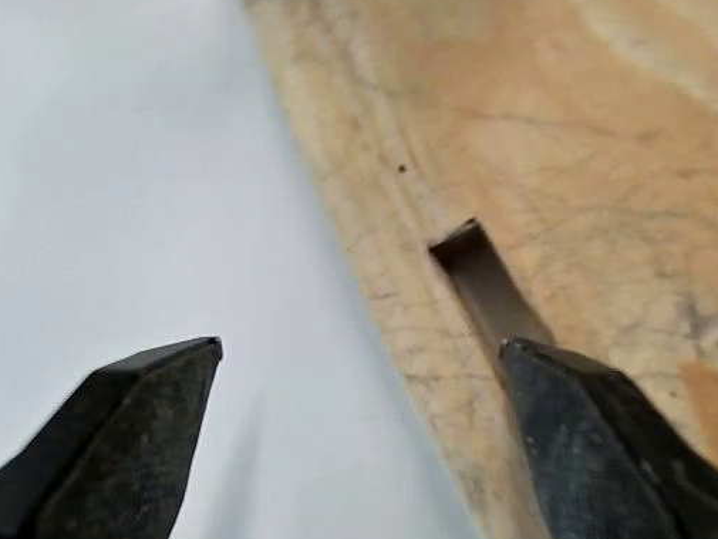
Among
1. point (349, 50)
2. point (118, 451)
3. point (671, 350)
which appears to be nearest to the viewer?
point (118, 451)

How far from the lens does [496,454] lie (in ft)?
0.307

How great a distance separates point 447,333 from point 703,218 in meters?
0.061

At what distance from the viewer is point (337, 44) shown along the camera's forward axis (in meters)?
0.134

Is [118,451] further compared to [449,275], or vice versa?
[449,275]

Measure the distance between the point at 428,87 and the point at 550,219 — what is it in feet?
0.165

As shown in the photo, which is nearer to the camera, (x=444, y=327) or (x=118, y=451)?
(x=118, y=451)

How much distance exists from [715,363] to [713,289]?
16 millimetres

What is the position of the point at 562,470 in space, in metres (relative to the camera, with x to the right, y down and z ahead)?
(0.034, 0.033, 0.069)

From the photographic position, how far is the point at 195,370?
8.3 centimetres

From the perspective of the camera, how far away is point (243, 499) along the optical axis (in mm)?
109

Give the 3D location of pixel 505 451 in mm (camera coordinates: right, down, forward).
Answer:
(32, 40, 93)

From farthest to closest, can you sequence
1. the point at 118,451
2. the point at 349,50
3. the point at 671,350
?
the point at 349,50 > the point at 671,350 > the point at 118,451

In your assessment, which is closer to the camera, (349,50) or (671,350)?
(671,350)

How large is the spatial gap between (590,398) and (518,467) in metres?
0.038

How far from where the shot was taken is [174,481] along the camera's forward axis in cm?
7.4

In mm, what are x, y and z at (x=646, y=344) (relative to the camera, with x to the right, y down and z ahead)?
(60, 16, 91)

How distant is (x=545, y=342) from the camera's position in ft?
0.318

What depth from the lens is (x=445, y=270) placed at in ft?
0.348

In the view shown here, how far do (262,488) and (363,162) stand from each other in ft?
0.299

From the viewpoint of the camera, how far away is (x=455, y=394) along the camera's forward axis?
94mm

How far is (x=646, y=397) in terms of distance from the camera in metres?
0.066

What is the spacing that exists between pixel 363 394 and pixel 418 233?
4.5cm
